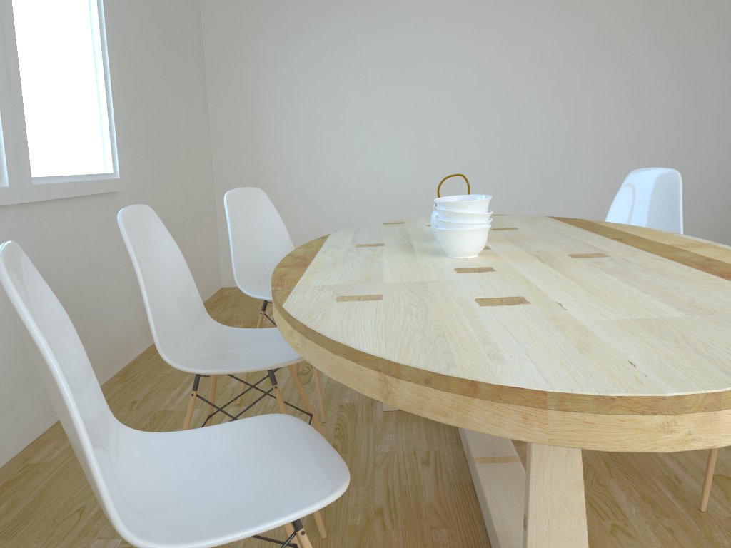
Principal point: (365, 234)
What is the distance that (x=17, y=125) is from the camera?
2.30 metres

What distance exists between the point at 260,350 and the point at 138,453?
2.33ft

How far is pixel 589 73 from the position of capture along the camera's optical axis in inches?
195

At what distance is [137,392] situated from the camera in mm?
2867

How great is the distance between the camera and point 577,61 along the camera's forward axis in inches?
195

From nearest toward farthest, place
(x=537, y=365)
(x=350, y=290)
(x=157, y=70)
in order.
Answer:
(x=537, y=365) → (x=350, y=290) → (x=157, y=70)

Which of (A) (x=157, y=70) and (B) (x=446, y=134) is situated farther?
(B) (x=446, y=134)

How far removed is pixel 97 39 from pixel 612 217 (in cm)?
258

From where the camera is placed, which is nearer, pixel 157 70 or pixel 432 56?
pixel 157 70

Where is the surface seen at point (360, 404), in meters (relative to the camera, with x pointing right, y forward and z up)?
(-0.02, 2.59, -0.70)

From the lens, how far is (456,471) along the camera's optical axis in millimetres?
2004

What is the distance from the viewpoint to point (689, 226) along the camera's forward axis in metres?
5.08

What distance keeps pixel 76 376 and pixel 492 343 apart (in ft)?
2.34

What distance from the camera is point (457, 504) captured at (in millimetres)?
1812

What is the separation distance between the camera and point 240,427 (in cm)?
128

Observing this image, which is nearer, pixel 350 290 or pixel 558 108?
pixel 350 290

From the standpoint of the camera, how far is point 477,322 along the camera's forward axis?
102 centimetres

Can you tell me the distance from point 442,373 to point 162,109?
11.8ft

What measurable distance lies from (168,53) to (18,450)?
2.72 metres

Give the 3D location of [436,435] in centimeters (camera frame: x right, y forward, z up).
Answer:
(25, 227, -72)

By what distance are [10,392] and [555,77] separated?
14.0 feet

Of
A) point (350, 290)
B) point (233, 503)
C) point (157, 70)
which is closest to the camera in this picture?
point (233, 503)

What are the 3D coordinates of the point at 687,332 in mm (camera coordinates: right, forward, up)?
(465, 911, -141)
